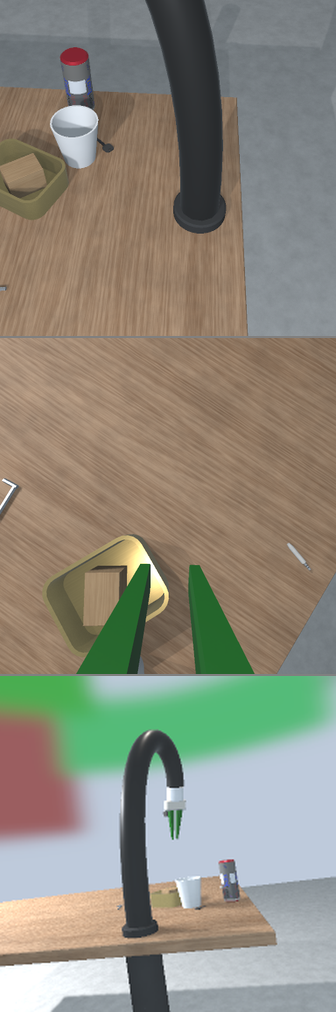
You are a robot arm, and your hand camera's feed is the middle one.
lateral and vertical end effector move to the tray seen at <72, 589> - 15 centimetres left, 15 centimetres down
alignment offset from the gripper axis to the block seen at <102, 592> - 9 centimetres left, 12 centimetres down
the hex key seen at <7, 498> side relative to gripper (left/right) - left
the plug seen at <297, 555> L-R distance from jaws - 19 centimetres right
